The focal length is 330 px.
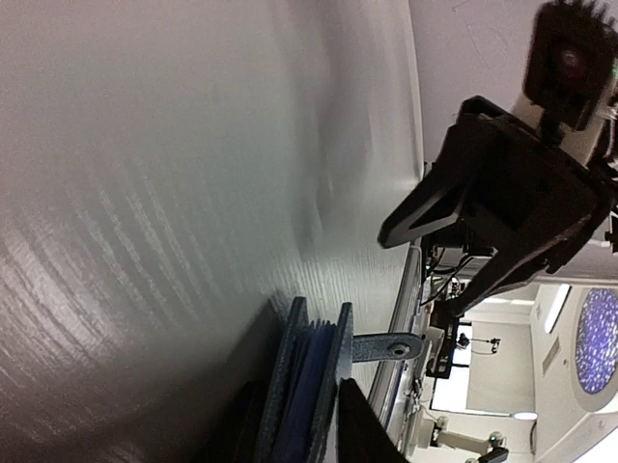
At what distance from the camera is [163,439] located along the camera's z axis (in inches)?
2.48

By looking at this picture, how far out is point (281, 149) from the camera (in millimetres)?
108

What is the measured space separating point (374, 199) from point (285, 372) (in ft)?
0.55

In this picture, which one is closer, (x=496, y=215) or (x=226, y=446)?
(x=226, y=446)

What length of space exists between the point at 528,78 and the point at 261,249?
12.7 centimetres

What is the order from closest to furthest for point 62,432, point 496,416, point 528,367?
point 62,432 < point 496,416 < point 528,367

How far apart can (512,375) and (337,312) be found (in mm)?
5897

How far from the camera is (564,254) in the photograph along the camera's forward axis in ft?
0.46

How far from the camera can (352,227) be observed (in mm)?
186

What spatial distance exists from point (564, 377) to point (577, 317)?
1013 mm

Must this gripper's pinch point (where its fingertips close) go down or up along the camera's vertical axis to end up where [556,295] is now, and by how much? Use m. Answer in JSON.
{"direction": "down", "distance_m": 1.019}

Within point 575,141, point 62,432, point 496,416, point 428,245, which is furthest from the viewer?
point 496,416

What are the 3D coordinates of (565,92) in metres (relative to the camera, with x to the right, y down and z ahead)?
(0.105, -0.053, 0.094)

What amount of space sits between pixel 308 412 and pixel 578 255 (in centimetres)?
91.2

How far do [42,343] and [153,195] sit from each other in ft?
0.12

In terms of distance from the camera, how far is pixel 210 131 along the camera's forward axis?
7.6 cm

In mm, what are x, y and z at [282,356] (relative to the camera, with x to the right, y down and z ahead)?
(-5, 37, 89)

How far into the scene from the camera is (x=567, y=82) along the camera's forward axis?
0.298ft

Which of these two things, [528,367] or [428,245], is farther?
[528,367]

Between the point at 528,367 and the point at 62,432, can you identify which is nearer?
the point at 62,432

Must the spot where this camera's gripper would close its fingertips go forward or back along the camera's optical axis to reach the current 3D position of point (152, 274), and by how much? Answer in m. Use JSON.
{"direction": "back", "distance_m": 0.030}

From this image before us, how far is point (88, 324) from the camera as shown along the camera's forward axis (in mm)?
48

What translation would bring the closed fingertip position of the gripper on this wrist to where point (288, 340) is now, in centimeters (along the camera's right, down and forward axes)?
(-0.3, -1.8, 0.2)

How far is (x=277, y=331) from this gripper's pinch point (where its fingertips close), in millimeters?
26

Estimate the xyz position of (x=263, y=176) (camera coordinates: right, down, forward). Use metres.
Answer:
(-0.011, -0.015, 0.099)

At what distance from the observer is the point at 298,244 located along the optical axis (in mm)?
124

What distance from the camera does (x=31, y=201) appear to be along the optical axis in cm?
3.9
